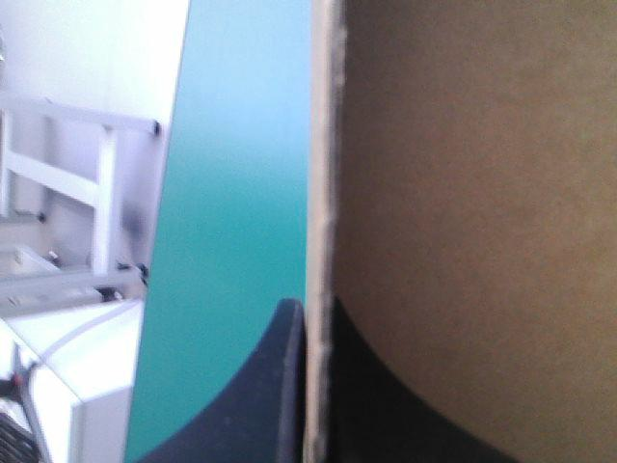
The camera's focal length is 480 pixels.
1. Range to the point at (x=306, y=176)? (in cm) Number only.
32.8
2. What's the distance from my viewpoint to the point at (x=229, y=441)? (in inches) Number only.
2.5
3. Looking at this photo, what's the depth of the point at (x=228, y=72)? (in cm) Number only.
37.6
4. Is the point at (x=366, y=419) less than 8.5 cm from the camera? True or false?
true
